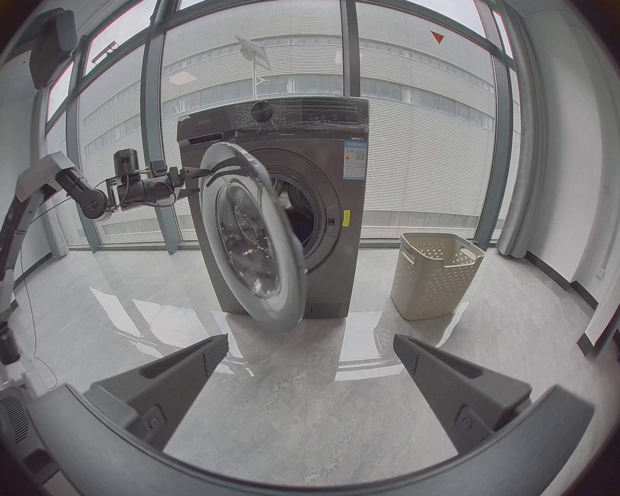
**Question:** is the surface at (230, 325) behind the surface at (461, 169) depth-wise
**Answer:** Nope.

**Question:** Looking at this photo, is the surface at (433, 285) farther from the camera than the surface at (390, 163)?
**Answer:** Nope.

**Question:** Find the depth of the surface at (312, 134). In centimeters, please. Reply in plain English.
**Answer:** Somewhere near 43.2 centimeters.

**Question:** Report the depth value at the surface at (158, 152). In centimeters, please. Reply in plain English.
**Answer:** About 100.7 centimeters from the camera.

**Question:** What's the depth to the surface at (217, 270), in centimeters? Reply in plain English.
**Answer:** 65.6 centimeters or so.

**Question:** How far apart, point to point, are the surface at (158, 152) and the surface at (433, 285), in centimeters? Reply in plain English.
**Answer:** Roughly 193.5 centimeters in a straight line.

